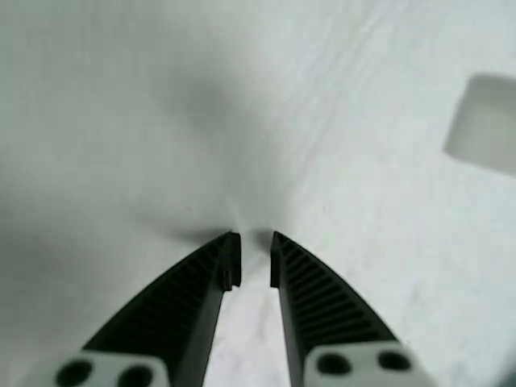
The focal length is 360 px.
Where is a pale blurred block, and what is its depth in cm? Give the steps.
Location: (484, 133)
Opposite edges: (478, 165), (502, 76)
Apparent size = sqrt((502 - 478)**2 + (165 - 76)**2) = 92 px
Real size ~ 3.7 cm
Distance = focal length * real size / apparent size = 360 * 3.7 / 92 = 14.5 cm
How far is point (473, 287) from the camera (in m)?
0.18
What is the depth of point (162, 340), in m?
0.08
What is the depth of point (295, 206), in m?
0.16
